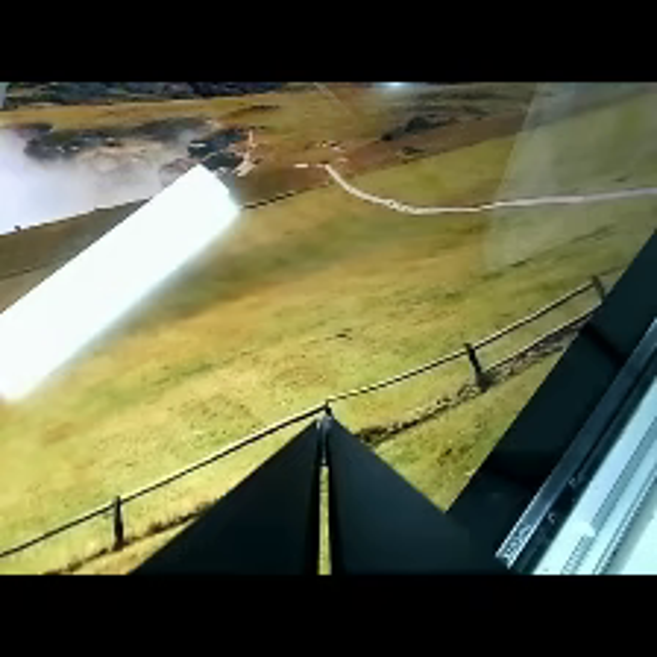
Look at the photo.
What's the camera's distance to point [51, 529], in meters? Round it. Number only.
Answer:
0.38
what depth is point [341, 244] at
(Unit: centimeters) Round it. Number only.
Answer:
49
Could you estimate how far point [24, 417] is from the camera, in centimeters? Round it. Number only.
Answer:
40
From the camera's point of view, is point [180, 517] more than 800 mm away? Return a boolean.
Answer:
false
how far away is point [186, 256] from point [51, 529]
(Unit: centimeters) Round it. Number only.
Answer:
18
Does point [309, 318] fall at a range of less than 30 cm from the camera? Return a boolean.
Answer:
false
